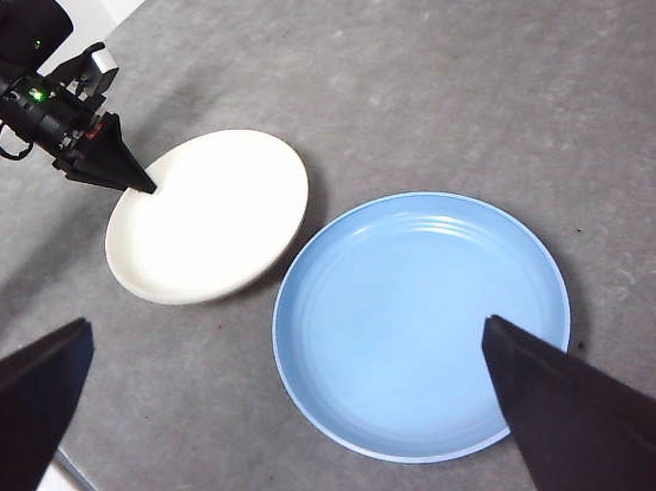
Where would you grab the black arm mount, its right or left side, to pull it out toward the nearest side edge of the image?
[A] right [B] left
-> B
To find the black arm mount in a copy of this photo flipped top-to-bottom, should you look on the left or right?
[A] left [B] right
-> A
